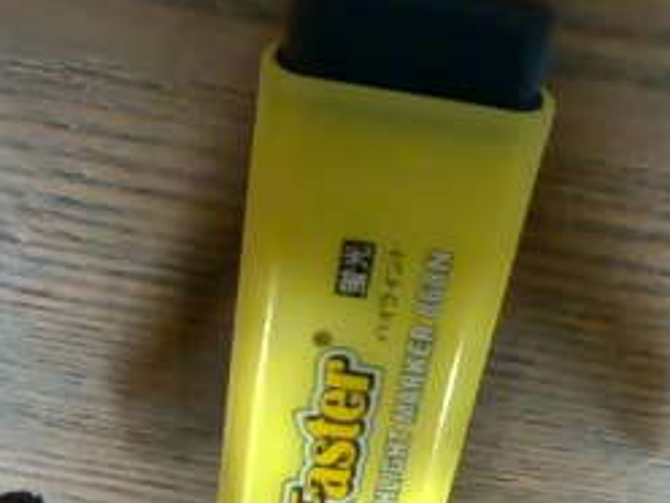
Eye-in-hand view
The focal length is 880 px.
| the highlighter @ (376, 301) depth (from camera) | 81 millimetres. |
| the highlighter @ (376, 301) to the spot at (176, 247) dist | 26 millimetres. |
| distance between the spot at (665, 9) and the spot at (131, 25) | 51 millimetres. |
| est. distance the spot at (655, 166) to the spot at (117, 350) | 62 millimetres. |
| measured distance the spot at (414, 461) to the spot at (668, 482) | 36 millimetres. |
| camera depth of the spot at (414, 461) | 89 millimetres. |
